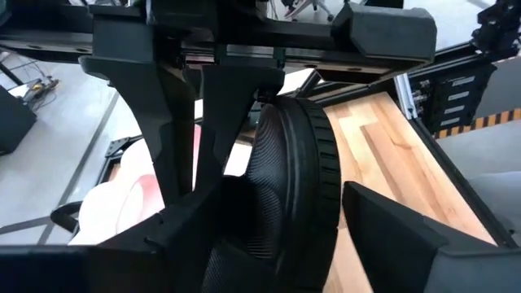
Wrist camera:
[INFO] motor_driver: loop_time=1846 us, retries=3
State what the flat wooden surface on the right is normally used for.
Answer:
It is normally used as a work surface for placing and handling things.
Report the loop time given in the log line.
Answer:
1846 us
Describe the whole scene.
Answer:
Black gripper parts fill much of the view around a dark, curved item with a textured surface. Behind it are a light wooden surface with a dark frame and a pale floor. A pale pink and white item is partly visible on the left.
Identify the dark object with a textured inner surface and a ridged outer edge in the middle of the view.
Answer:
It looks like a black slide, a kind of open shoe.
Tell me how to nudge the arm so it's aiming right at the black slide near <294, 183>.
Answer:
Right 0.1 inches and up 0.3 inches.
